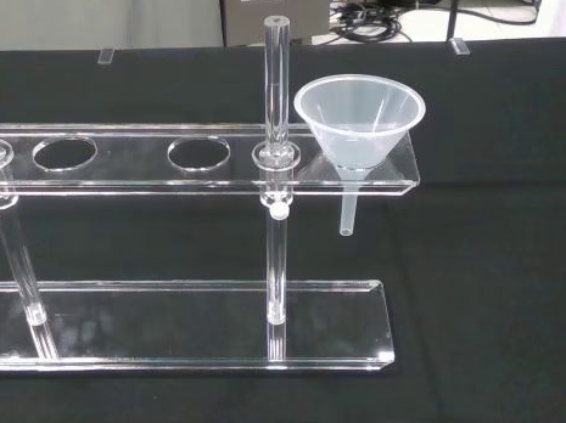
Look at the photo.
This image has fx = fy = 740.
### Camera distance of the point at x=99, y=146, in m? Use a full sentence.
Seen from the camera, the point at x=99, y=146 lies at a depth of 0.544 m.

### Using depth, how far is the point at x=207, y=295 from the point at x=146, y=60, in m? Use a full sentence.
The vector from the point at x=207, y=295 to the point at x=146, y=60 has a length of 0.465 m.

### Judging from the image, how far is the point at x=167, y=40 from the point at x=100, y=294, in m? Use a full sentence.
The actual distance between the point at x=167, y=40 and the point at x=100, y=294 is close to 1.228 m.

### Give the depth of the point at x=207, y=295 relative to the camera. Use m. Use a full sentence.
The depth of the point at x=207, y=295 is 0.676 m.

